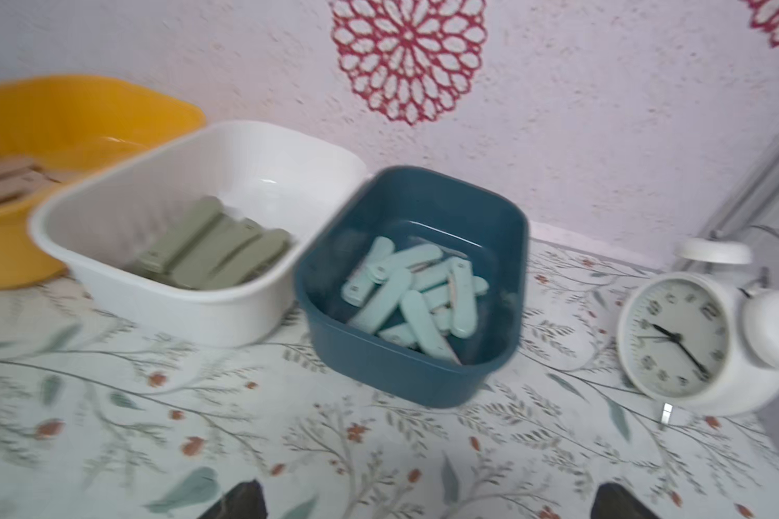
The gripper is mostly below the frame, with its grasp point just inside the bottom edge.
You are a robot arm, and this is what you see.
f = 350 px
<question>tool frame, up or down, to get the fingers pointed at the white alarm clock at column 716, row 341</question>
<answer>down</answer>
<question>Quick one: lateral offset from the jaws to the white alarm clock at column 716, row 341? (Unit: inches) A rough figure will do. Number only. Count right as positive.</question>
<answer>+8</answer>
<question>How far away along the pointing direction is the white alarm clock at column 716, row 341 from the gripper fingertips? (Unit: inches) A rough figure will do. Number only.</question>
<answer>6</answer>
